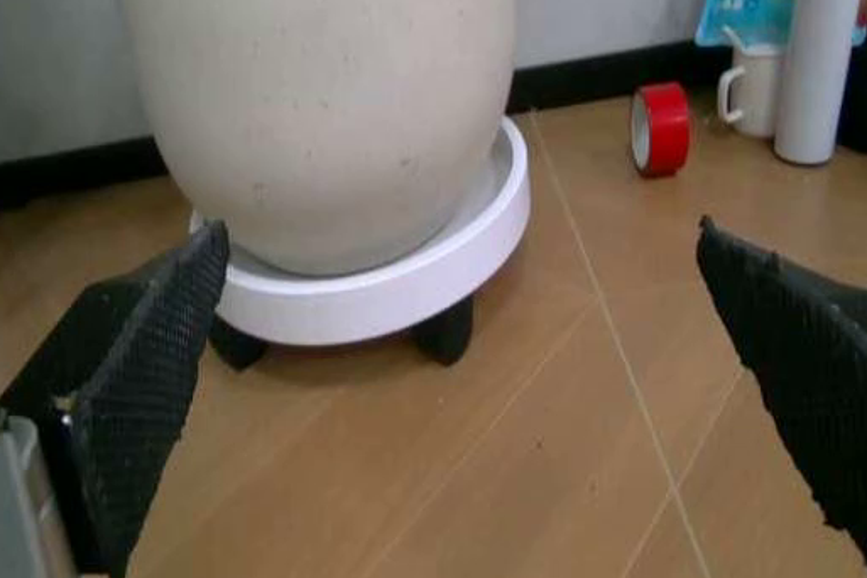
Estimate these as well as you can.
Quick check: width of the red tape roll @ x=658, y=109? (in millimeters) 74
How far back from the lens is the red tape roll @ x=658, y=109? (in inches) 28.2
